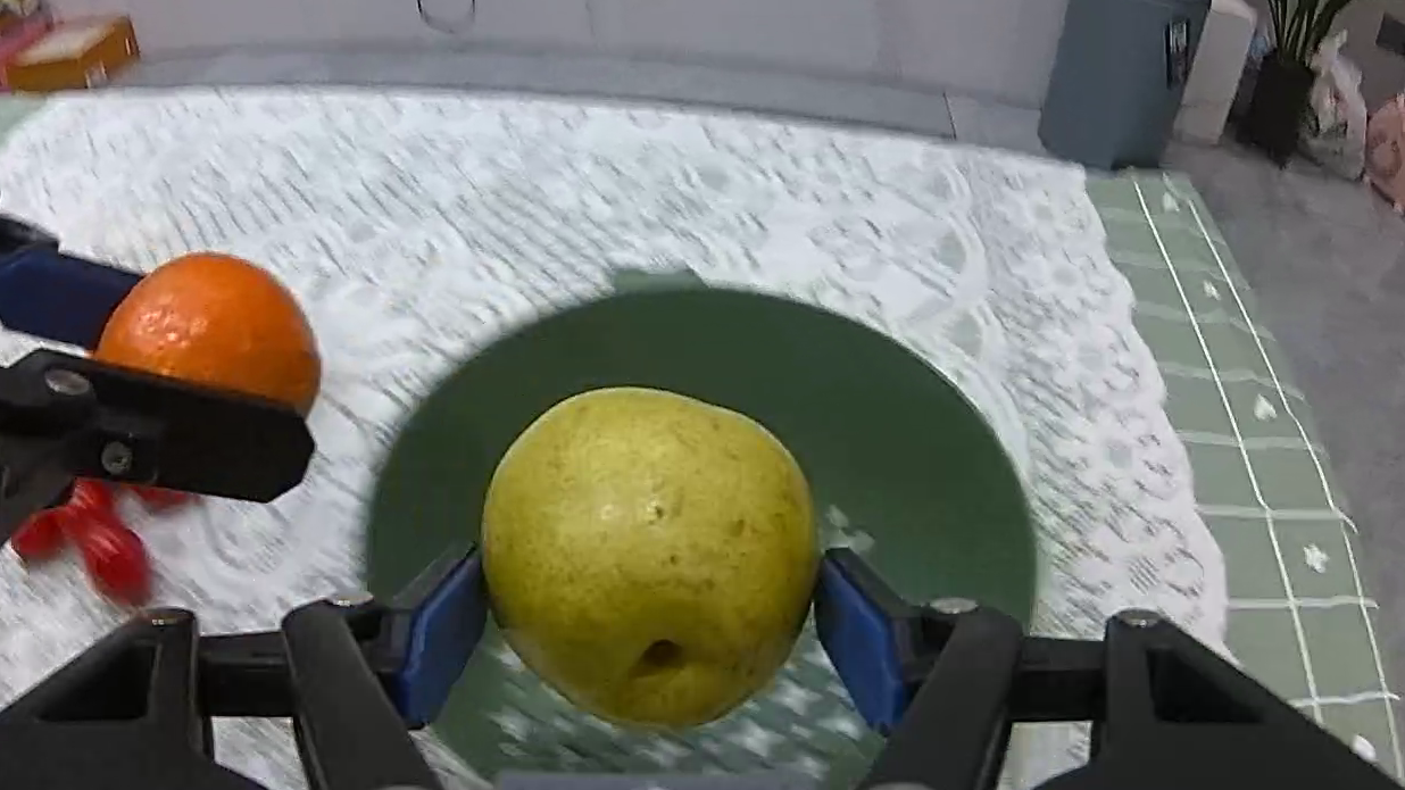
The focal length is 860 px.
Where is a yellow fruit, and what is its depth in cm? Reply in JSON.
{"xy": [650, 526], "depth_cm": 12.2}
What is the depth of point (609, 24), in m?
1.574
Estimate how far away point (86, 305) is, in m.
0.149
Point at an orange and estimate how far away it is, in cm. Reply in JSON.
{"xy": [208, 316], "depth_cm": 14.1}
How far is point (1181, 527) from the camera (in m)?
0.324
